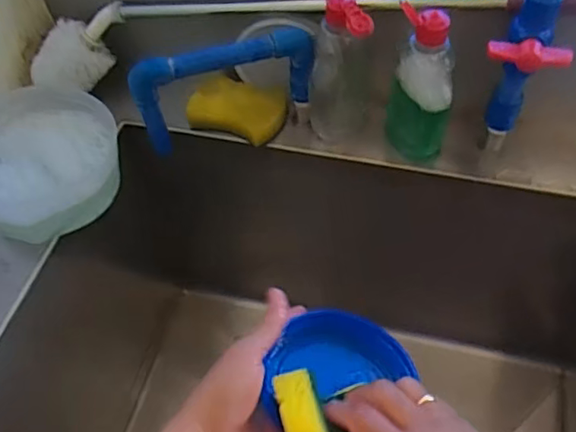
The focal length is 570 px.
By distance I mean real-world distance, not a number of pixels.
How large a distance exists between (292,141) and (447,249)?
402 mm

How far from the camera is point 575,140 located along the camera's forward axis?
2.047ft

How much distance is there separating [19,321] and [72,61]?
0.289 m

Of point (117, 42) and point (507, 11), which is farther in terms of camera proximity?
point (117, 42)

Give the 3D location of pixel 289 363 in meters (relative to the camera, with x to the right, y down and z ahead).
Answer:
(0.002, 0.118, 0.460)

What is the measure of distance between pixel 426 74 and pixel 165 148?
27.7cm

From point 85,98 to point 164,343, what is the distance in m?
0.481

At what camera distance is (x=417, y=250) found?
0.936 meters

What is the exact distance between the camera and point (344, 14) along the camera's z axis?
0.507m

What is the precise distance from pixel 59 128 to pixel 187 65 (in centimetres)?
16.5

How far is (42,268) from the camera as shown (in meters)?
0.552

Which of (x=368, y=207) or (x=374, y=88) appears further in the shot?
(x=368, y=207)

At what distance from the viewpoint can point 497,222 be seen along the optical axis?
878 millimetres

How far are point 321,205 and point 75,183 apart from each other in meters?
0.422

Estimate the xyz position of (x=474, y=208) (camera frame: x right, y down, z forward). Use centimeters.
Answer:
(28.5, -1.2, 87.5)

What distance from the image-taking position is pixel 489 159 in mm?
605

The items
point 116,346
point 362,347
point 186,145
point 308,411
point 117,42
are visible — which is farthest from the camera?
point 116,346

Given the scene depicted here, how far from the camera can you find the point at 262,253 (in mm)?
952

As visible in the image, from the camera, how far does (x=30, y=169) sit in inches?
22.04

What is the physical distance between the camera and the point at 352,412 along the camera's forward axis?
0.380m

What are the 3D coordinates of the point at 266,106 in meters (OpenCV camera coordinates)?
(-0.024, -0.121, 0.630)

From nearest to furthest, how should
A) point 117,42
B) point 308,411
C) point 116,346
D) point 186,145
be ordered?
point 308,411, point 117,42, point 186,145, point 116,346

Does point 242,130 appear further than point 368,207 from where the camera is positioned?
No
